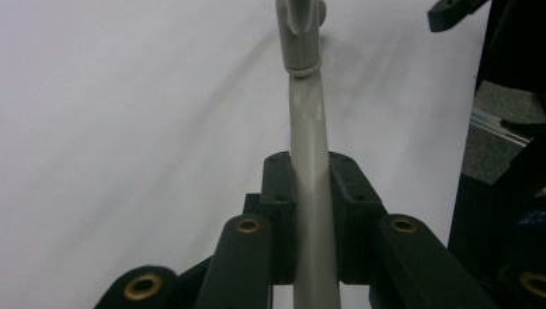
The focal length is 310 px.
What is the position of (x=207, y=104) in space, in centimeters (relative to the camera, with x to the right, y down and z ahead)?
(-5.5, -4.2, 25.9)

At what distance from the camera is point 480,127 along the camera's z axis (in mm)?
1070

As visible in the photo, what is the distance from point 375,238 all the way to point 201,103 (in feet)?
0.708

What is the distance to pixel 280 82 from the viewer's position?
28.2 centimetres

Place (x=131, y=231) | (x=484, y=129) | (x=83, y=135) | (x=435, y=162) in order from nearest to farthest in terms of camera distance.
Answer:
(x=131, y=231) → (x=83, y=135) → (x=435, y=162) → (x=484, y=129)

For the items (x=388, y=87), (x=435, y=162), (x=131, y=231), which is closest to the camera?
(x=131, y=231)

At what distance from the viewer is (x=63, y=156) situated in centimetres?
22.0

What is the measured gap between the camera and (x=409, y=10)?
37.1 cm

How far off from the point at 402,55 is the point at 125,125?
11.01 inches

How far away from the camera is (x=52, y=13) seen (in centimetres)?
30.1

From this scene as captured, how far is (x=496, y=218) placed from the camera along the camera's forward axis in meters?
0.281

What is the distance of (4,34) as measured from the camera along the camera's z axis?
0.279m

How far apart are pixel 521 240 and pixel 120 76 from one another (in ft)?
1.255

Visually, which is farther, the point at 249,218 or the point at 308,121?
the point at 308,121

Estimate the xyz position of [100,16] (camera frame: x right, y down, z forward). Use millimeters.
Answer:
(-171, -137, 306)

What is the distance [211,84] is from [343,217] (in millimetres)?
219

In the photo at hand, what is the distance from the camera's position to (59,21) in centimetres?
29.5

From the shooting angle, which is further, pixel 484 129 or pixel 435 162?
pixel 484 129

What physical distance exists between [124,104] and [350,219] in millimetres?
230

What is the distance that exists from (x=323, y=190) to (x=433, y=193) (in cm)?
17.9

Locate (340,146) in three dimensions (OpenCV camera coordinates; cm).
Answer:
(5.5, -0.6, 24.9)

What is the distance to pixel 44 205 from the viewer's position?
0.657ft

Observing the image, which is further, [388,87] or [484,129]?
[484,129]
